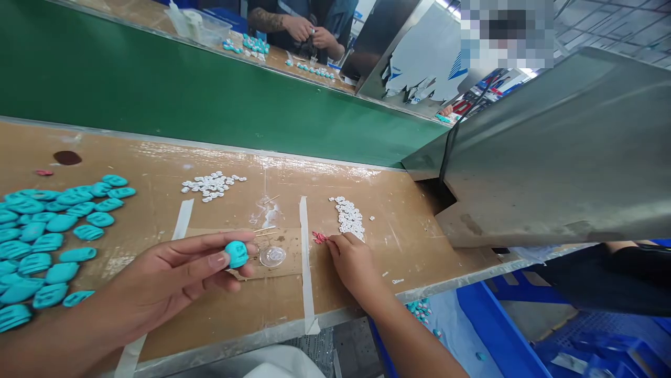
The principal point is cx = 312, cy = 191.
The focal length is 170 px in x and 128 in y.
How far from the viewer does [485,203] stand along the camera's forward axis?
0.394 metres

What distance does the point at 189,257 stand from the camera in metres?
0.147

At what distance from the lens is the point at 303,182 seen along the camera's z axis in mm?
389

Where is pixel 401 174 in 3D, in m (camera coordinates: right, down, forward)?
(0.303, -0.075, 0.563)

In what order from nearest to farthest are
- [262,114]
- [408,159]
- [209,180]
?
[209,180] → [408,159] → [262,114]

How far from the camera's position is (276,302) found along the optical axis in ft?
0.793

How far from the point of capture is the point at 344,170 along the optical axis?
1.538 ft

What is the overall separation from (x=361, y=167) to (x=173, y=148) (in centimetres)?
46.4

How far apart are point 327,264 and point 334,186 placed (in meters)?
0.225

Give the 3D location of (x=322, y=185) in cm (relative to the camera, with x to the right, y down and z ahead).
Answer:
(2.5, -2.0, 40.3)

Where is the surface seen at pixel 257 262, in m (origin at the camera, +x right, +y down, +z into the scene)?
(-0.086, 0.148, 0.260)

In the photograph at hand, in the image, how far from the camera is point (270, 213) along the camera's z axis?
317 millimetres

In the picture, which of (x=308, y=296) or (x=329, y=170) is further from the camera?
(x=329, y=170)

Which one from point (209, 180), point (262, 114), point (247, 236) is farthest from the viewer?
point (262, 114)

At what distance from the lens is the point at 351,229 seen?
35.2 cm

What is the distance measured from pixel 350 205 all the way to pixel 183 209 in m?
0.323

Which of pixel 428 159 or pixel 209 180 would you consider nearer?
pixel 209 180

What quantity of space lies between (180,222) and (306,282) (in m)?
0.237

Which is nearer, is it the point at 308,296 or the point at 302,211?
the point at 308,296

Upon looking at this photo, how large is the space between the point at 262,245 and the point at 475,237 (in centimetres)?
49.4

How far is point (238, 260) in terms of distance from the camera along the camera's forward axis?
0.460 ft

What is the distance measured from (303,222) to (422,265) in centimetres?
30.0

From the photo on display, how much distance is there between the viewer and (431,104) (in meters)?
1.004
